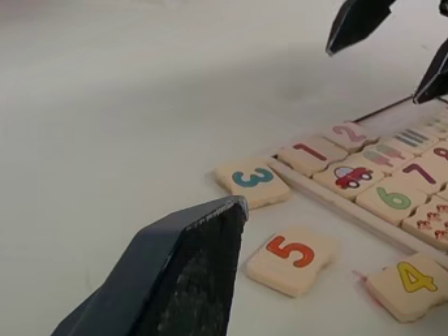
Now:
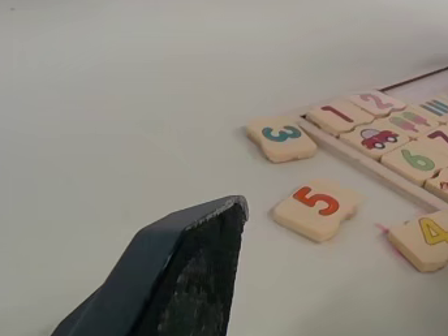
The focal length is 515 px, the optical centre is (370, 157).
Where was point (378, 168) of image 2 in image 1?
[353, 210]
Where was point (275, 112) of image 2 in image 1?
[245, 154]
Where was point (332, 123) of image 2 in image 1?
[305, 162]
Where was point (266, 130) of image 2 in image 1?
[236, 175]
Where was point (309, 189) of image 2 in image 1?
[282, 238]
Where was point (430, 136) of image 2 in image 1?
[405, 170]
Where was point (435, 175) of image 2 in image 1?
[412, 213]
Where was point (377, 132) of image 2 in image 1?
[350, 169]
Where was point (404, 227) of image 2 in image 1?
[382, 274]
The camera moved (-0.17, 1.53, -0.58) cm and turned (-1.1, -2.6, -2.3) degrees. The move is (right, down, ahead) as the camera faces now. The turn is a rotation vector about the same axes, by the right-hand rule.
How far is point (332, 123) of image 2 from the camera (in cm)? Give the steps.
In image 1: (305, 162)
Lens distortion: small
With the camera's turn undone = (305, 162) rotated by (1.1, 2.6, 2.3) degrees = (329, 150)
Disparity in y = 150 - 123 = 27 px
Pixels from centre = 150 - 157 = -7 px
Depth = (focal length × move down - pixels from centre × move ahead) / disparity = (515 × 1.53 - (-7) × (-0.58)) / 27 = (787.95 - 4.06) / 27 = 783.89 / 27 = 29.0 cm
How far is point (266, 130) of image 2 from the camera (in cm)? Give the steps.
In image 1: (236, 175)
Lens distortion: small
With the camera's turn undone = (236, 175) rotated by (1.1, 2.6, 2.3) degrees = (260, 160)
Disparity in y = 160 - 130 = 30 px
Pixels from centre = 160 - 157 = 3 px
Depth = (focal length × move down - pixels from centre × move ahead) / disparity = (515 × 1.53 - 3 × (-0.58)) / 30 = (787.95 - (-1.74)) / 30 = 789.69 / 30 = 26.3 cm
